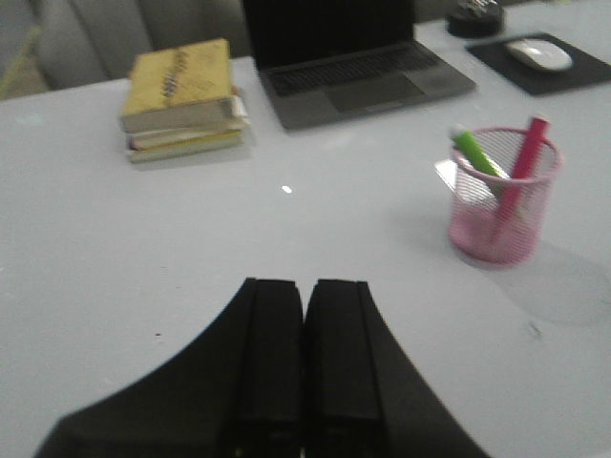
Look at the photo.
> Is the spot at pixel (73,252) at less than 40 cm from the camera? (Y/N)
N
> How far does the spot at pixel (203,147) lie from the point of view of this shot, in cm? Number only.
64.2
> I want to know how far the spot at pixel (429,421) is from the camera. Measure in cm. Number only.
7.0
